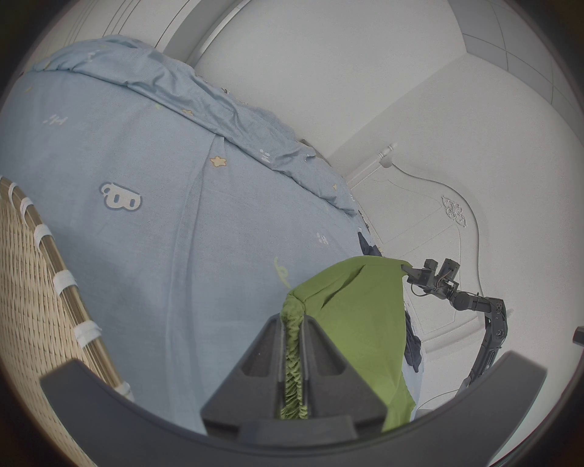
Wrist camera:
Q: depth from camera for the spot at pixel 321,139
A: Estimated at 1446 millimeters.
Q: depth from camera for the spot at pixel 435,231
A: Estimated at 741 millimeters.
Q: depth from camera for the spot at pixel 220,259
A: Estimated at 173 millimeters.
Q: depth from camera for the spot at pixel 315,124
A: Estimated at 1300 millimeters.
Q: depth from camera for the spot at pixel 286,154
A: Estimated at 471 millimeters.
